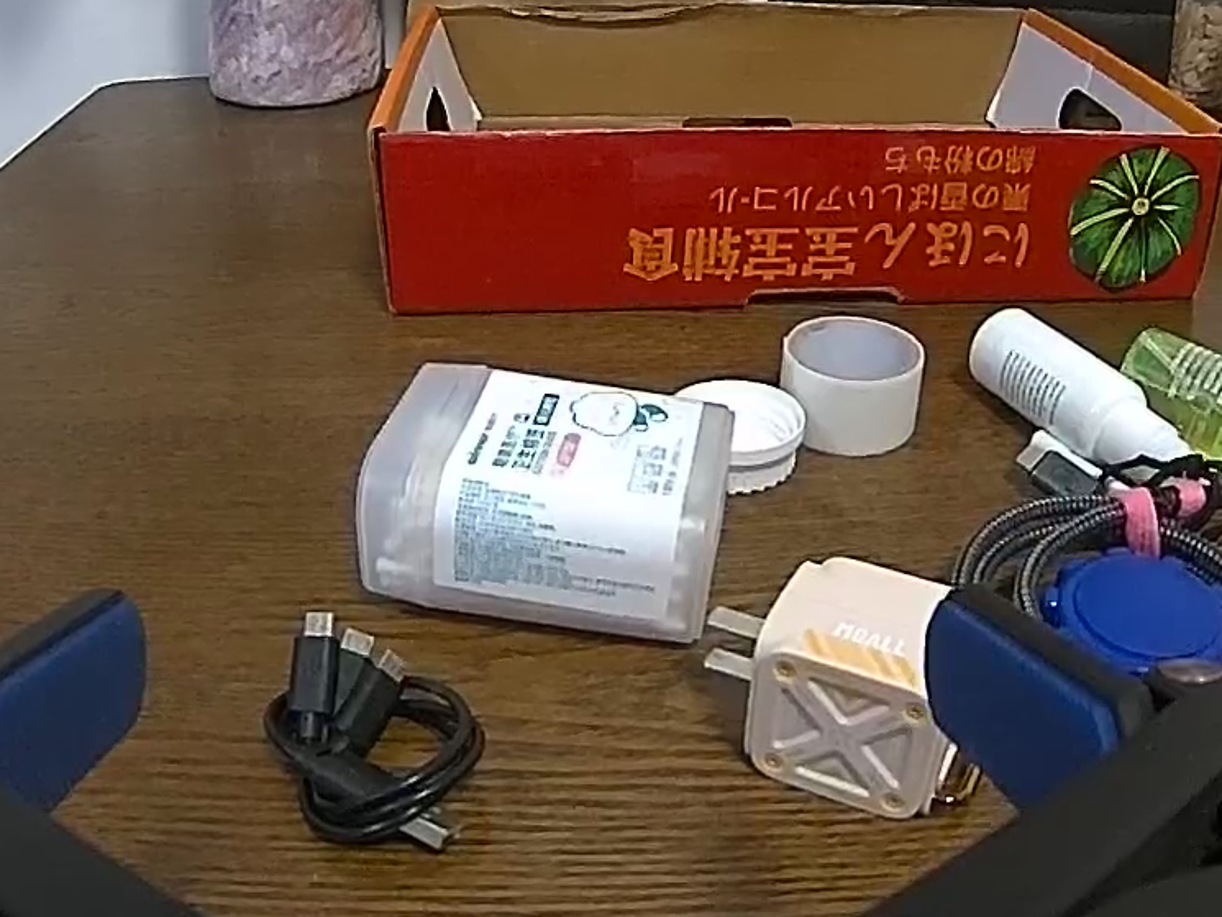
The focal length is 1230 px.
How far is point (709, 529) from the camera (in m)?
0.273
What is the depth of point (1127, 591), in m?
0.268
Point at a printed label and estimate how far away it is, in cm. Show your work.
Position in the image: (558, 502)
Edges: (445, 473), (681, 514)
Span in the image = √((681 - 445)² + (514 - 473)²) = 240 px
True span ≈ 5.5 cm
Depth = focal length · true span / span in the image = 1230 · 5.5 / 240 = 28.2 cm
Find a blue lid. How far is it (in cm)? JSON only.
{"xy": [1140, 612], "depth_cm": 26.0}
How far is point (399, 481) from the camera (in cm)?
28.3
